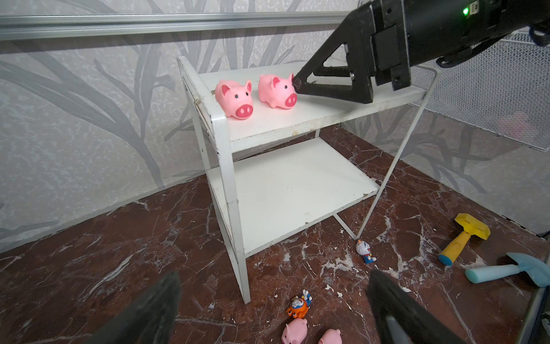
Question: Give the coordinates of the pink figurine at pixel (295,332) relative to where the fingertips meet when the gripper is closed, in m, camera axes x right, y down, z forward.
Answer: 0.036, 0.200, 0.227

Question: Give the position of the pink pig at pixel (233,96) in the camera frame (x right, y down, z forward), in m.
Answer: -0.037, -0.064, 0.176

